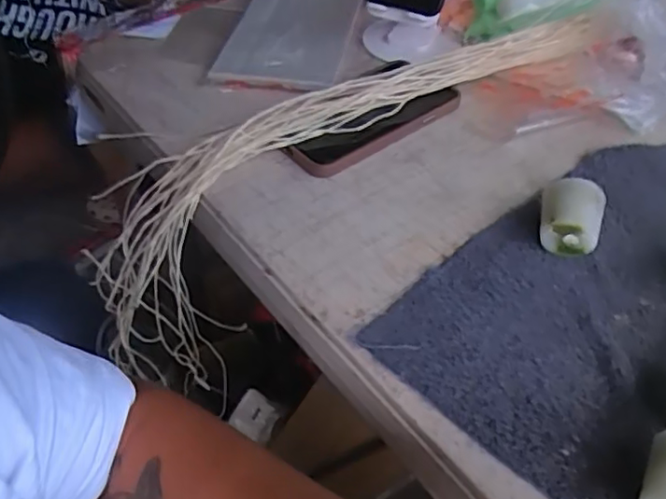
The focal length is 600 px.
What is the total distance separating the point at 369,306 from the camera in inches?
15.10

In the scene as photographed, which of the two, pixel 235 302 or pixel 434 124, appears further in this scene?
pixel 235 302

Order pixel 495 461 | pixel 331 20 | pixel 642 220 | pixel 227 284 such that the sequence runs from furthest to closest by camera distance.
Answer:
pixel 227 284, pixel 331 20, pixel 642 220, pixel 495 461

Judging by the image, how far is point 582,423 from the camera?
1.083 feet

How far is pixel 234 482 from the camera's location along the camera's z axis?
11.19 inches

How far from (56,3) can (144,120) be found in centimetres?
79.2

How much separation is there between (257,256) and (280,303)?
0.04 metres

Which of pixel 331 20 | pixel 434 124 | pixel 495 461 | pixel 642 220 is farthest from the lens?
pixel 331 20

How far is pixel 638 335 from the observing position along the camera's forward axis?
371mm

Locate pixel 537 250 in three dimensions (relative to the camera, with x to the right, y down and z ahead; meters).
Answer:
(0.134, 0.001, 0.412)

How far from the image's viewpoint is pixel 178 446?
306 mm

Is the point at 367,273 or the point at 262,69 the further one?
the point at 262,69

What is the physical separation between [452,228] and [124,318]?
0.917 ft

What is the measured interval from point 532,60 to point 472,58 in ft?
0.19

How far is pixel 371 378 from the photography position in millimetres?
354

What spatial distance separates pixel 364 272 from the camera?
399 millimetres

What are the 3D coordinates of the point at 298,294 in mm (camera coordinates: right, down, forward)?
(-23, 29, 390)

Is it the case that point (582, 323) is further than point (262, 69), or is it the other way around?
point (262, 69)

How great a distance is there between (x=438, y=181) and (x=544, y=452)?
218mm

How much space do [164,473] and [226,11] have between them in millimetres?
521

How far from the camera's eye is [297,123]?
474mm

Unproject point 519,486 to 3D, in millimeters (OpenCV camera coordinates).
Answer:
(93, 119, 311)

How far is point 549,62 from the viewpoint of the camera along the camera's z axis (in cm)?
54.8
